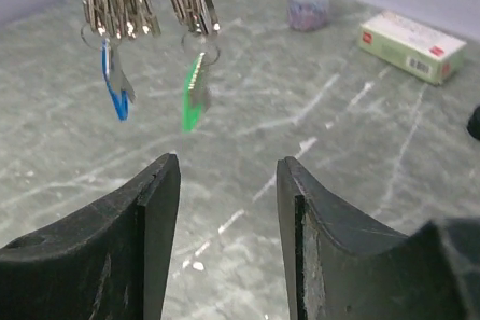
**For my lab report, what is the width of the pale green box?
[A] 0.059 m
[B] 0.037 m**
A

**How far does the pale green box lie from the point of view of this shot?
[A] 0.472 m
[B] 0.808 m**
A

**Give me the longest visible dimension of the pale green box.
[A] 0.125 m
[B] 0.244 m**
A

